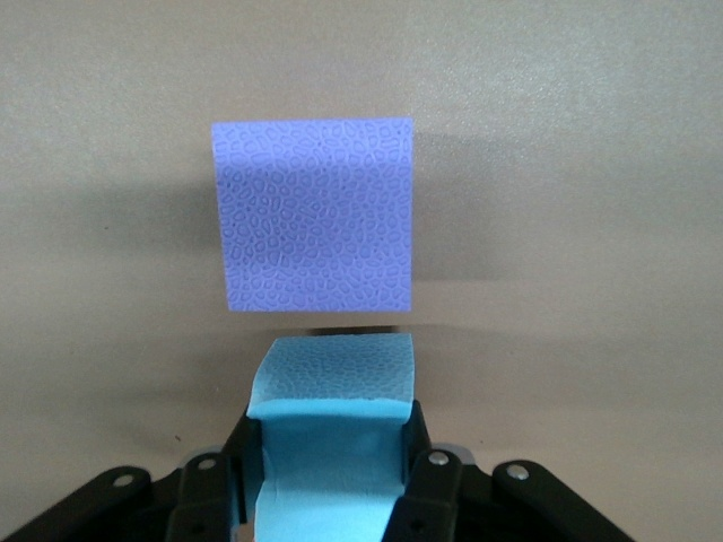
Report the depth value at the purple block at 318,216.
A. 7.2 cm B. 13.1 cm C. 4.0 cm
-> B.
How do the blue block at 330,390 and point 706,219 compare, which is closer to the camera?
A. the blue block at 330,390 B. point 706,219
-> A.
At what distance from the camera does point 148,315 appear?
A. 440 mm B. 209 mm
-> B.
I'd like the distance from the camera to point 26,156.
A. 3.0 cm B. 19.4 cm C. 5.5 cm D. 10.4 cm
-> B.
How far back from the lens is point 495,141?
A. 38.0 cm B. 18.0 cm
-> B.
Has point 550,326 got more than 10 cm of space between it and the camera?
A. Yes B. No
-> A.
